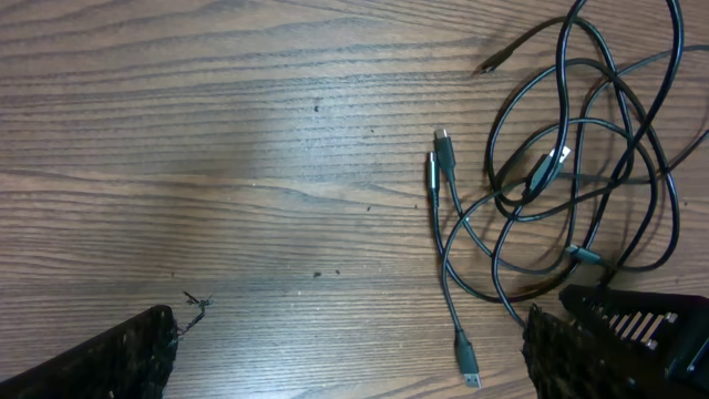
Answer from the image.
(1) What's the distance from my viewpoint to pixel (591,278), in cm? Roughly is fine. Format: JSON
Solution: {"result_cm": 34}
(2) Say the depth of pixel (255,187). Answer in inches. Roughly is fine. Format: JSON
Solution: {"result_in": 10}
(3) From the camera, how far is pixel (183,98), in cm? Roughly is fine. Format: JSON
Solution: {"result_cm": 24}
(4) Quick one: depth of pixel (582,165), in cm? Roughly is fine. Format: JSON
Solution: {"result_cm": 32}
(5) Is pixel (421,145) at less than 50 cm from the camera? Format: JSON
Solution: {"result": true}
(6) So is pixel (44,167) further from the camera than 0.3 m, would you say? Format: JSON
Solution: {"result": false}
